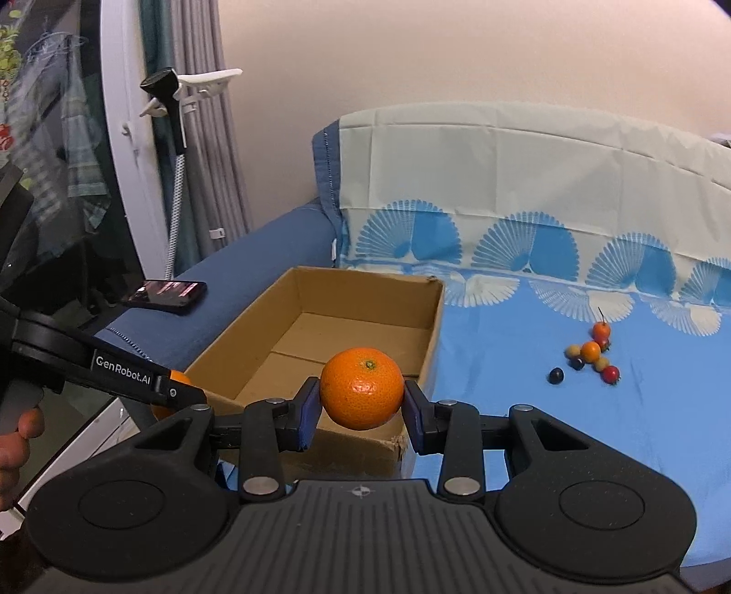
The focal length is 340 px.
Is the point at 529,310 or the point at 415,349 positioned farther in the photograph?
the point at 529,310

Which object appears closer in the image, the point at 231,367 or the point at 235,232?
the point at 231,367

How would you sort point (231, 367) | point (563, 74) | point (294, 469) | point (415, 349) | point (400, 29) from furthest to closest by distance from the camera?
point (400, 29)
point (563, 74)
point (415, 349)
point (231, 367)
point (294, 469)

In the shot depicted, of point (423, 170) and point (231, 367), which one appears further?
point (423, 170)

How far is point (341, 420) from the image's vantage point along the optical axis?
128mm

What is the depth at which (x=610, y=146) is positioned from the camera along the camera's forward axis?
57.1cm

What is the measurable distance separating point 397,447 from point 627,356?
504 mm

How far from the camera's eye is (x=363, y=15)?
722 millimetres

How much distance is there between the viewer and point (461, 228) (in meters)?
0.77

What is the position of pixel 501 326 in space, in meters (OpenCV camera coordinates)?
(0.268, 0.037, 0.623)

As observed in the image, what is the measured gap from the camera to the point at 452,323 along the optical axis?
0.65m

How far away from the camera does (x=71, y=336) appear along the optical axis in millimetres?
103

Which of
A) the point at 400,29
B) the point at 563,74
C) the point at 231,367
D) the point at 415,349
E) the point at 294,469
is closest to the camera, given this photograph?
the point at 294,469

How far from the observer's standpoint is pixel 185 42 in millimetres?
737

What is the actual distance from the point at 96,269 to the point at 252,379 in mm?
1368

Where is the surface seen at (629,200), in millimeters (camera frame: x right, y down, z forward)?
(626, -249, 591)

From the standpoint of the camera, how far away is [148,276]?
110.7 centimetres

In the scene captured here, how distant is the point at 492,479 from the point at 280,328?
1.387 feet

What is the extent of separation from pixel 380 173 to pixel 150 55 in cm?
84.3

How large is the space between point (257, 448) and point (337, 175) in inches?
33.93

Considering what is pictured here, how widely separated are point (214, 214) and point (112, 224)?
0.71 m

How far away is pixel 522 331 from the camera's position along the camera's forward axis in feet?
1.97

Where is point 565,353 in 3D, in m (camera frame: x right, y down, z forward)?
(0.362, 0.083, 0.530)
